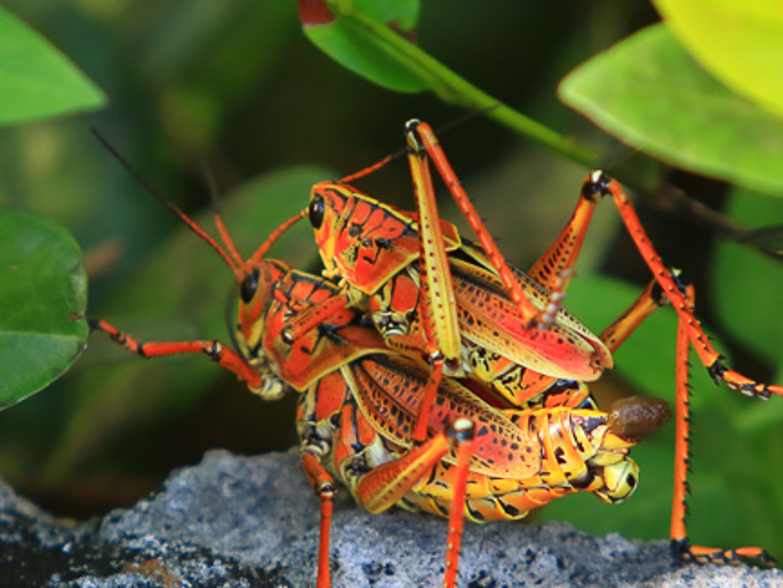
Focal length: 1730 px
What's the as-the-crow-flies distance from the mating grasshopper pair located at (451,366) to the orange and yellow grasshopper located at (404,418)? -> ~1.0 cm
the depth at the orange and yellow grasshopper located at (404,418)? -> ~24.6 cm
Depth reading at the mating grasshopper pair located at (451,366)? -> ~24.6 cm
